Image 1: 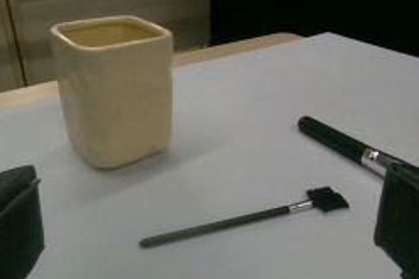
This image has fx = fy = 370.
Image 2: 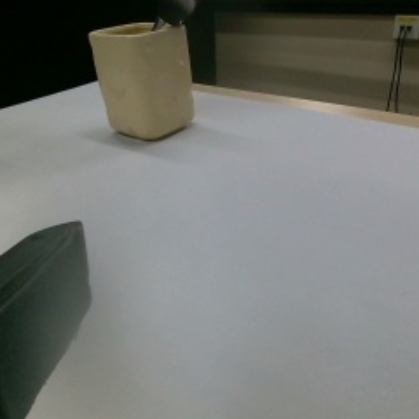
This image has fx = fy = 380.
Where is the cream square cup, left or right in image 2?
Left
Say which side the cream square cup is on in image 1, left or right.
Left
